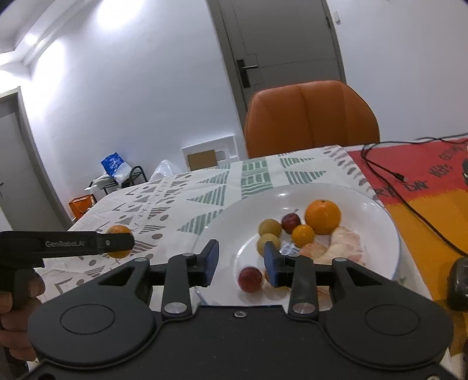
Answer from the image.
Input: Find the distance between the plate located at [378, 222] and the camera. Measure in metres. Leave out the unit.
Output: 0.188
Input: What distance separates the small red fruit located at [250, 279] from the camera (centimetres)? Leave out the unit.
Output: 17.6
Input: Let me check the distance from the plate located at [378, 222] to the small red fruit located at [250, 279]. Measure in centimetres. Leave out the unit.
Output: 13.8
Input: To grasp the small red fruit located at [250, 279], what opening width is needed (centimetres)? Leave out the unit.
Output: 2.1
